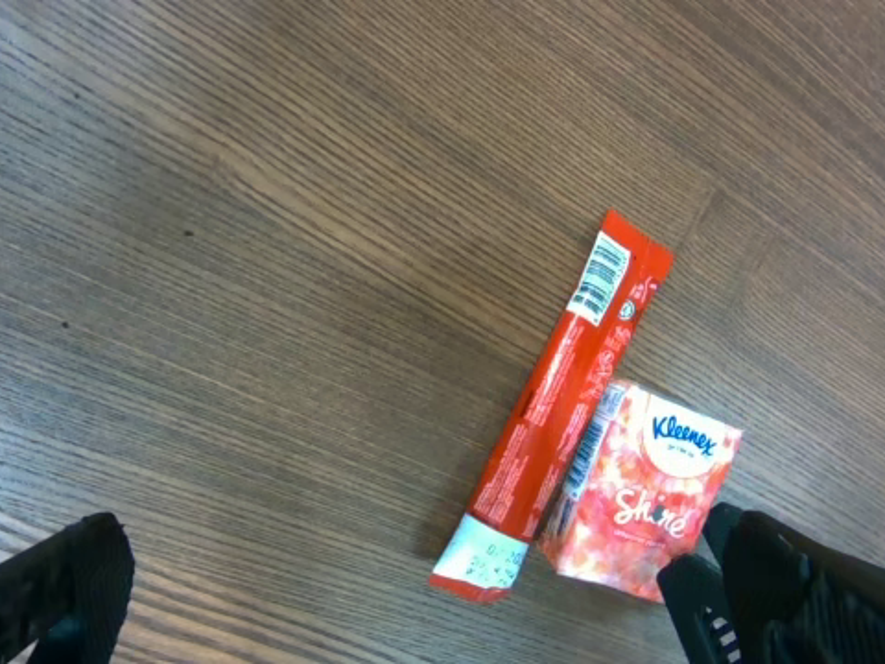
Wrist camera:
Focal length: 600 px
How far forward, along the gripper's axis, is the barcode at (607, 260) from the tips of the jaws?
14.3cm
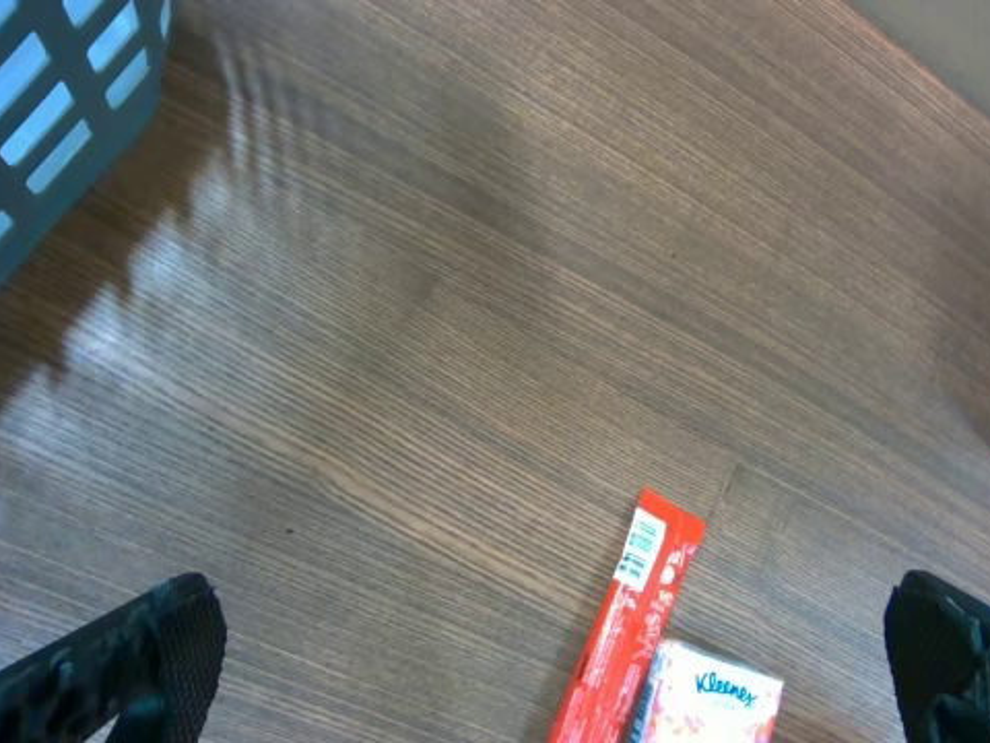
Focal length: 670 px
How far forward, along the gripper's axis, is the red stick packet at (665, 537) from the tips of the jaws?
16.6cm
